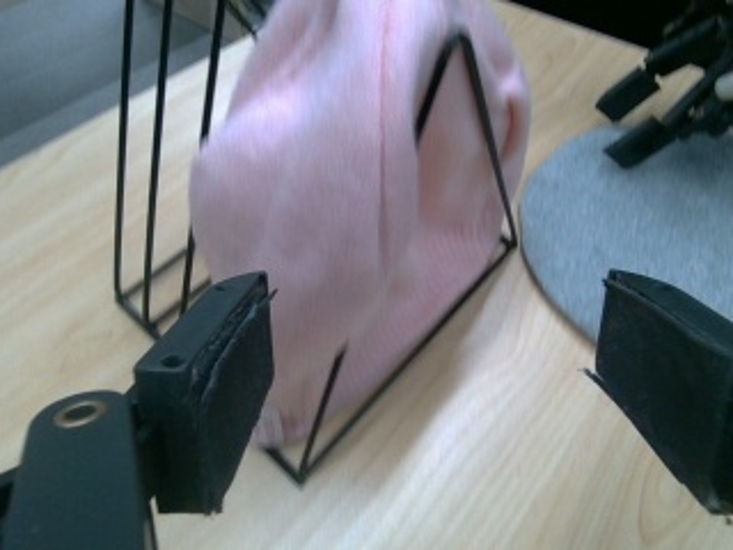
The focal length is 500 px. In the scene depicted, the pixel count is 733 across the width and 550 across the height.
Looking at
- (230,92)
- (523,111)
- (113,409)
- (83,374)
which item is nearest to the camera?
(113,409)

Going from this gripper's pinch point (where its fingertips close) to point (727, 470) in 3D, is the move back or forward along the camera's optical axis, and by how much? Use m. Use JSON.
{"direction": "back", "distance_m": 0.045}

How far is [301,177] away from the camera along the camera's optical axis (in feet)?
0.453

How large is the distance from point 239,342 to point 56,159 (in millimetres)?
380

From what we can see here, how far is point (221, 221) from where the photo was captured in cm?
16.0

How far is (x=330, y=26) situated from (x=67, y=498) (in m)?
0.126

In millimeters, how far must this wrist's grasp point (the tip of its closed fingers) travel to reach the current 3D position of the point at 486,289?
194

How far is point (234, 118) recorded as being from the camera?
0.155 meters

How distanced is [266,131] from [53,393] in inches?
8.37

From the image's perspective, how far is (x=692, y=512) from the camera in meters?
0.221

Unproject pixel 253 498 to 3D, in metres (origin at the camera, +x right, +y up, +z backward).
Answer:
(-0.053, -0.105, -0.234)

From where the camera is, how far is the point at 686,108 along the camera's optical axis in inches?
12.14

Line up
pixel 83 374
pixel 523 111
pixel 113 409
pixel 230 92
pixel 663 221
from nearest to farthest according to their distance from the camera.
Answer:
pixel 113 409, pixel 523 111, pixel 83 374, pixel 663 221, pixel 230 92

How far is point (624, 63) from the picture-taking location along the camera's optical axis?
439mm

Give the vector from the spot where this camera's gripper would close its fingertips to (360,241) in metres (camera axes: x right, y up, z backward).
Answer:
(-0.015, 0.017, -0.024)

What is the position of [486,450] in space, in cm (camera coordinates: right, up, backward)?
(5.9, -8.6, -24.2)

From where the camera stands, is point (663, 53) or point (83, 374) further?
point (663, 53)

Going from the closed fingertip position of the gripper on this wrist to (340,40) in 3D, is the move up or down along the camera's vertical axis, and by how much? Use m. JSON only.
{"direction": "up", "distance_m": 0.070}

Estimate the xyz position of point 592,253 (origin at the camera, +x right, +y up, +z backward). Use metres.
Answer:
(0.141, 0.014, -0.304)

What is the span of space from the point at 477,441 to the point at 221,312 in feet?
0.636

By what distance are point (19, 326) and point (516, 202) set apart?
31.9 centimetres

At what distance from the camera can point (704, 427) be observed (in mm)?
71

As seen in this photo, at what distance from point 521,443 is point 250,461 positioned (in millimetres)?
133

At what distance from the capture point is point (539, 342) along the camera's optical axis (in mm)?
276

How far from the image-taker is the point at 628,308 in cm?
8.8

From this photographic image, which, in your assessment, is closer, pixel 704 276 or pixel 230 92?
pixel 704 276
